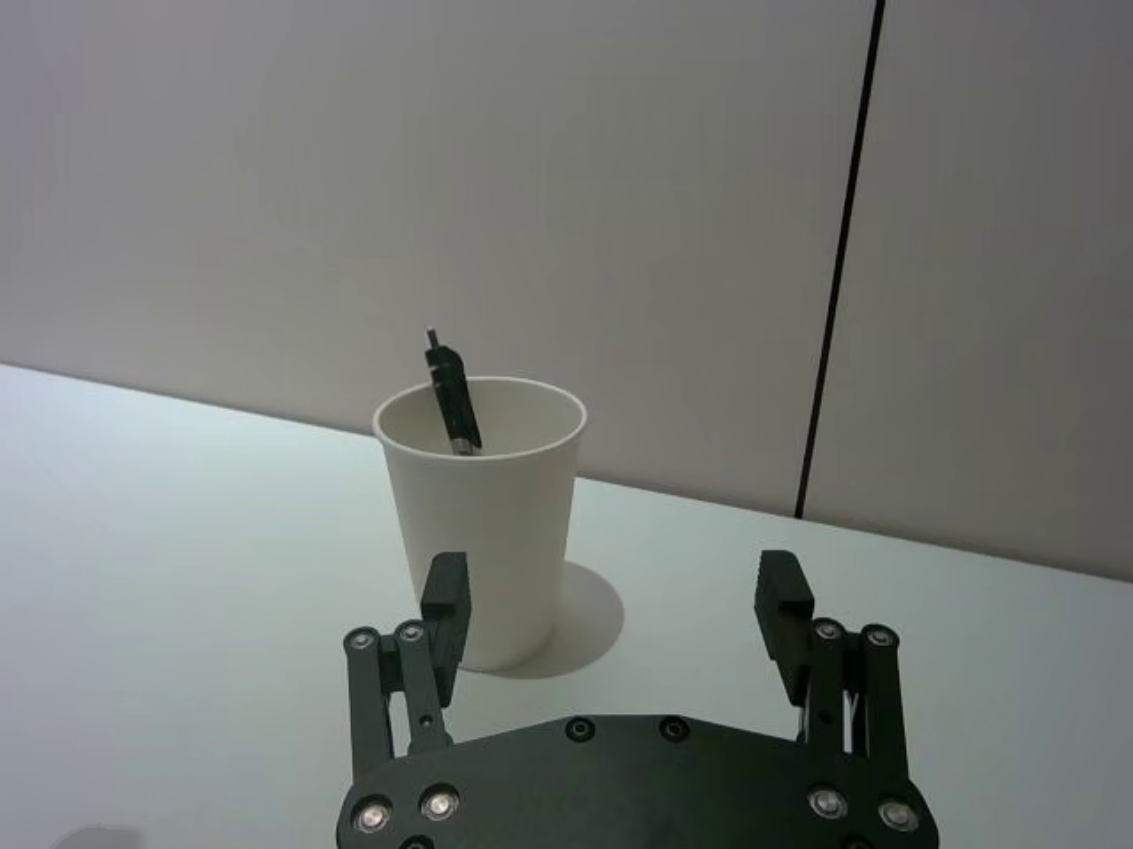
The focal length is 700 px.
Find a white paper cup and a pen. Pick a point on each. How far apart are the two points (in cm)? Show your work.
White paper cup: at (498, 504), depth: about 26.4 cm
Pen: at (447, 367), depth: about 31.7 cm
Gap in the image plane: about 6.4 cm
Depth gap = 31.7 - 26.4 = 5.3 cm
Total distance = sqrt(gap in the image plane^2 + depth gap^2) = sqrt(6.4^2 + 5.3^2) = 8.3 cm
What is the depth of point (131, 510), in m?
0.43
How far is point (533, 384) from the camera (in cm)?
32.4
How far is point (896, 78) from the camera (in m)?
0.34
